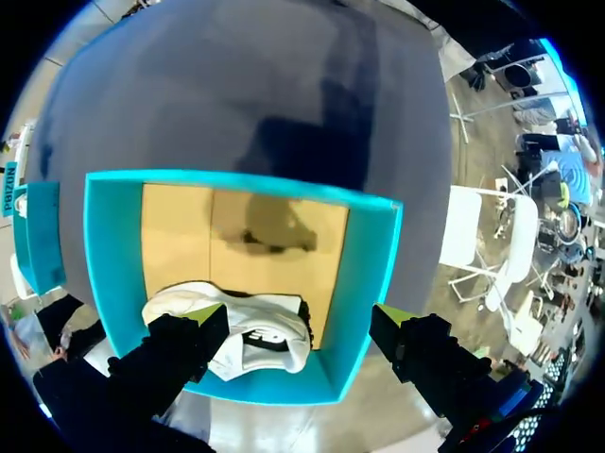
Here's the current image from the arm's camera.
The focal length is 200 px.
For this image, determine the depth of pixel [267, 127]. Pixel [267, 127] sits about 281mm away.
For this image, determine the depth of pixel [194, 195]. Pixel [194, 195] sits about 281mm away.
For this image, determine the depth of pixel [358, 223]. Pixel [358, 223] sits about 271mm away.
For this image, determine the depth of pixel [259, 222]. Pixel [259, 222] sits about 301mm away.
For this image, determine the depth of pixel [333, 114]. Pixel [333, 114] sits about 288mm away.
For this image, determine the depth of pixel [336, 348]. Pixel [336, 348] sits about 272mm away.
